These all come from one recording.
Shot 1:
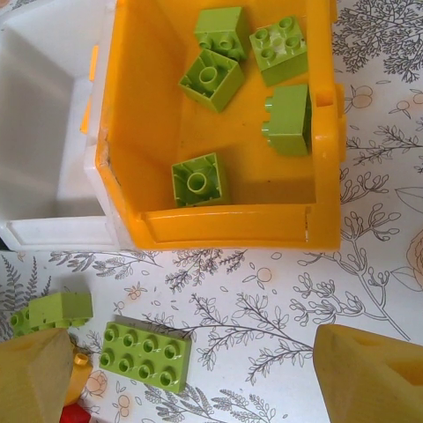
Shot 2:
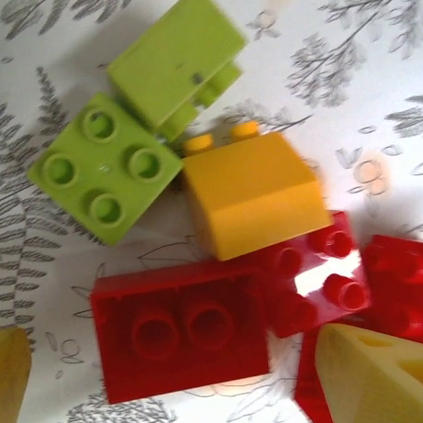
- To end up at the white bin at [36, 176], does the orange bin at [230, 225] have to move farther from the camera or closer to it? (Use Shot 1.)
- farther
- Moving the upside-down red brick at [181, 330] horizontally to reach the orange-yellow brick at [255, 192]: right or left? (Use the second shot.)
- right
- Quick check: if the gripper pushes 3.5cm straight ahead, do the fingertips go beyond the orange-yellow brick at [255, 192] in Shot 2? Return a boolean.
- true
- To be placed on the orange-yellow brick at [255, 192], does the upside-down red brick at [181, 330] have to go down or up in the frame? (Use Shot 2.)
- up
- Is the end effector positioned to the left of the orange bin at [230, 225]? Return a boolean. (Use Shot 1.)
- true
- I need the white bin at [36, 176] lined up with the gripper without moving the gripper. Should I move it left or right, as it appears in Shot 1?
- right
